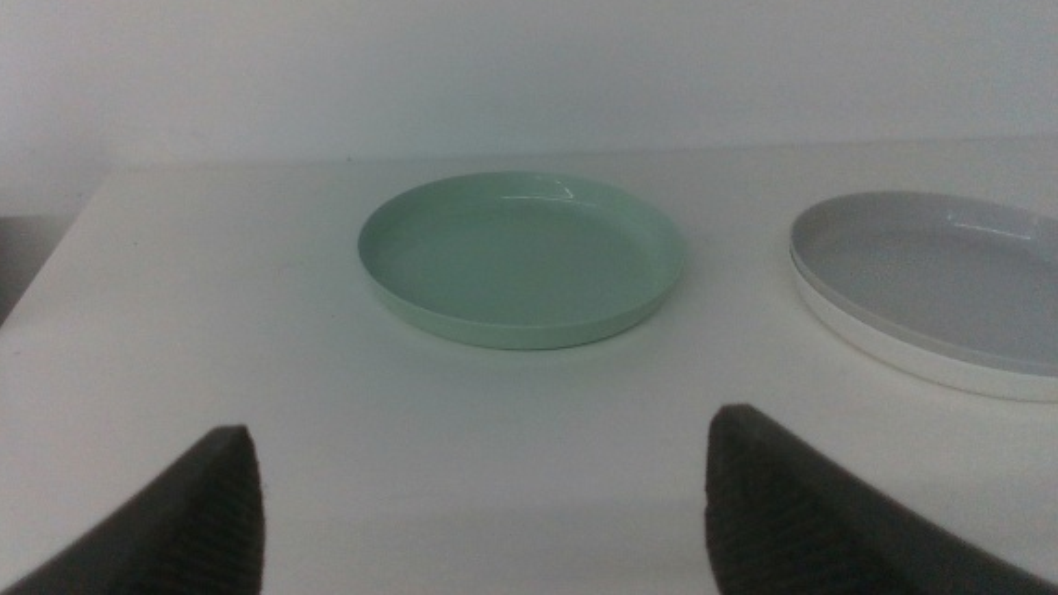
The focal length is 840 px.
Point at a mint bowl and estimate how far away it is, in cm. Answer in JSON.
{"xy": [519, 260], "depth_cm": 48.8}
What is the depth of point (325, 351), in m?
0.413
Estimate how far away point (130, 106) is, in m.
0.601
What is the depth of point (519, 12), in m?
0.586
